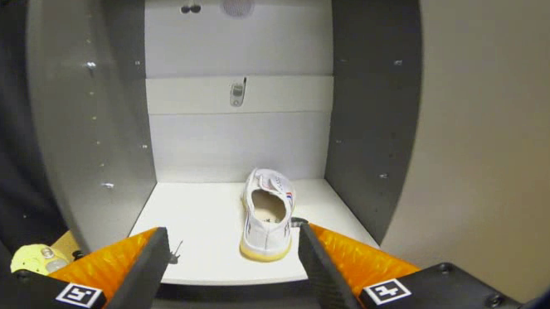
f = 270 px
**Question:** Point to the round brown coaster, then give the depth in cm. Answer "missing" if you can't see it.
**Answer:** missing

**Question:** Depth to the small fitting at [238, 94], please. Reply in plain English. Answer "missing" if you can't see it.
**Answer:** The camera depth at the small fitting at [238, 94] is 45.0 centimetres.

